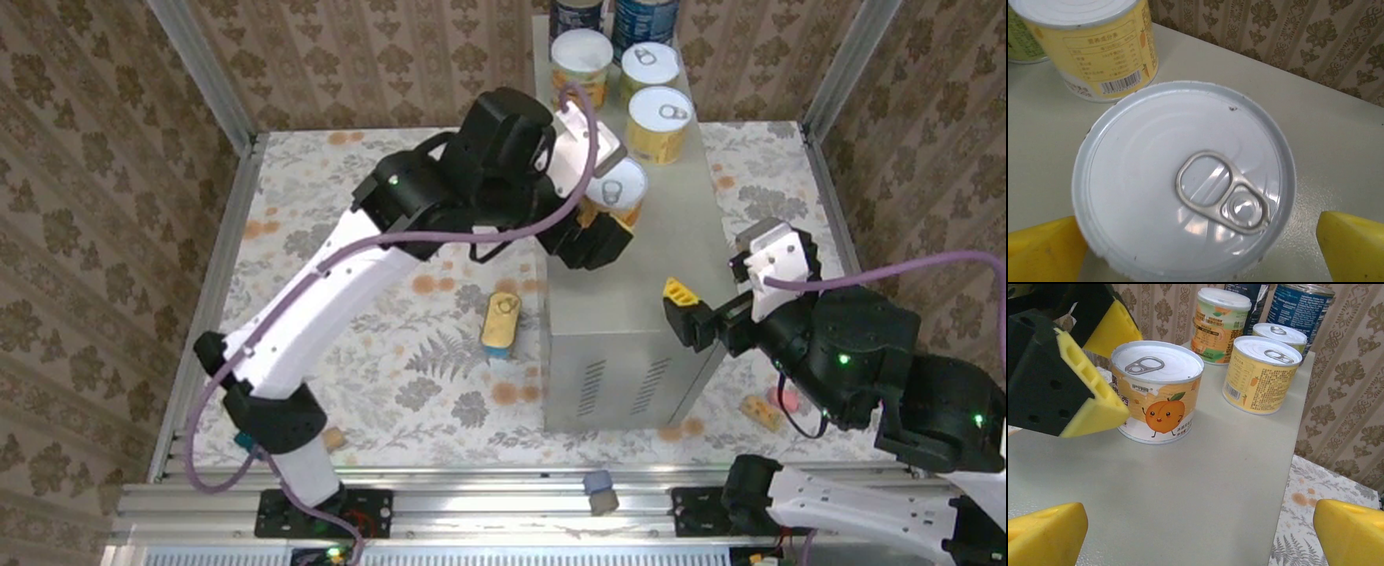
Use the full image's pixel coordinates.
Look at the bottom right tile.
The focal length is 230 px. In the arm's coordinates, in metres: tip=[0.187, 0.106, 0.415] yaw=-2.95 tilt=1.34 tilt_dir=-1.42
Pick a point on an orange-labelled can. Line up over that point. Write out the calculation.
Orange-labelled can: pixel (1158, 390)
Spot straight below the gripper: (1184, 565)
Gap right in the image: about -0.028 m
Gap up in the image: about 0.092 m
Image right, in the arm's axes = (cos(yaw), sin(yaw)) = (cos(-2.95), sin(-2.95)) = (-0.982, -0.190)
Image up, in the arm's axes = (-sin(yaw), cos(yaw)) = (0.190, -0.982)
Move = gap right * image right + gap up * image up = -0.028 * (-0.982, -0.190) + 0.092 * (0.190, -0.982) = (0.045, -0.085) m
Goal = tip + move = (0.187, 0.106) + (0.045, -0.085) = (0.232, 0.021) m
Length of the move = sqrt(0.045^2 + (-0.085)^2) = 0.096 m
Lined up to begin with (within 0.02 m)? 0.096 >= 0.02, so no
